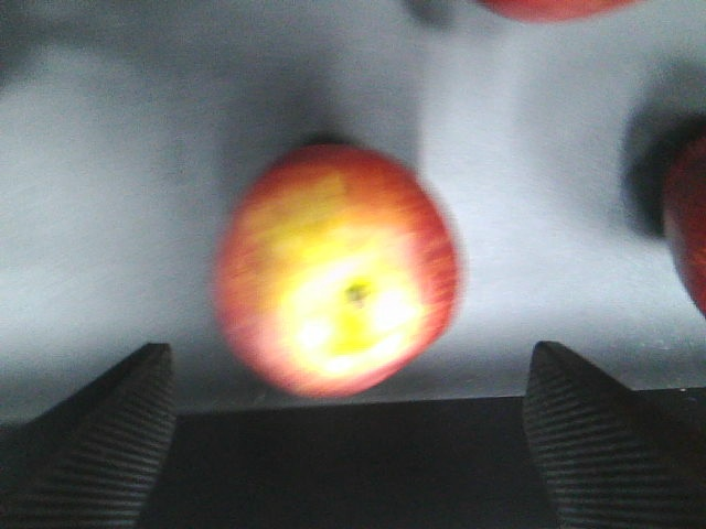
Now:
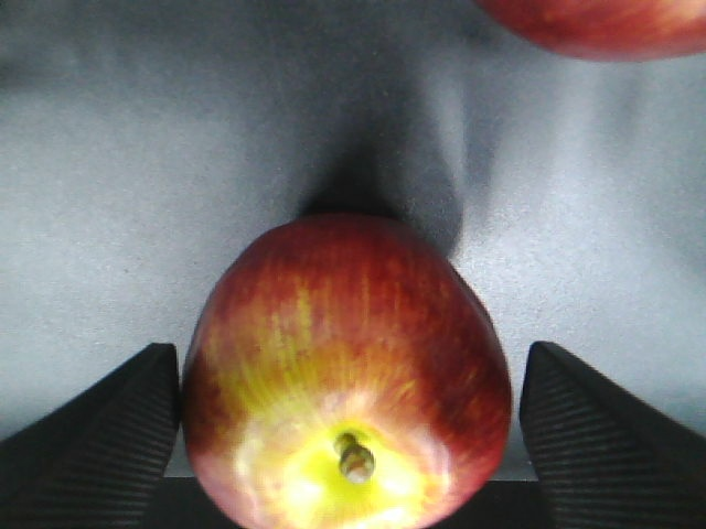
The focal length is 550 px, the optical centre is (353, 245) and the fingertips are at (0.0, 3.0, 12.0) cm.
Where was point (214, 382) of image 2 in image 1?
[259, 241]
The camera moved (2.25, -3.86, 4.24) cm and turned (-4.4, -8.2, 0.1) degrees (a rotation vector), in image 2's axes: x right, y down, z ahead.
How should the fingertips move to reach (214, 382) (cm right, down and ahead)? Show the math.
In image 1: (259, 241)
Lens distortion: small
Corrected for the turn = (259, 241) rotated by (4.4, 8.2, -0.1) degrees = (338, 199)
Parallax in y = 199 - 382 = -183 px
Pixels from centre = 199 - 245 = -46 px
Depth = (focal length * move down - pixels from centre * move ahead) / parallax = (550 * (-3.86) - (-46) * 4.24) / (-183) = (-2123 - (-195.04)) / (-183) = -1927.96 / (-183) = 10.5 cm
Right of the camera = (x - centre x) * depth / focal length = (214 - 353) * 10.5 / 550 = -2.7 cm
Down from the camera = (y - centre y) * depth / focal length = (382 - 245) * 10.5 / 550 = 2.6 cm
From the fingertips = (right, down, depth) - fingertips = (-2.7, 2.6, 10.5) - (0.0, 3.0, 12.0) = (-2.7, -0.4, -1.5) cm
If I closed now, would that point be between the fingertips? maybe
